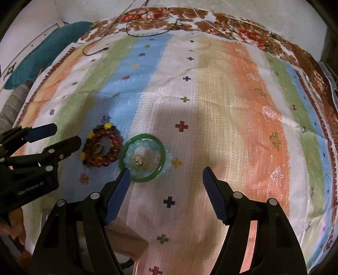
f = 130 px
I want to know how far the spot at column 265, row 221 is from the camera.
5.2 cm from the camera.
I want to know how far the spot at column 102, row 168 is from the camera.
18.4 cm from the camera.
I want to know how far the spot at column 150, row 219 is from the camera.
15.0 cm from the camera.
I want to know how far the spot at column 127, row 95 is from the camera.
24.5 cm from the camera.
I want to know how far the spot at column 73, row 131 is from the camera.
21.5 cm from the camera.
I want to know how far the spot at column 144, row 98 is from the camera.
23.7 cm from the camera.
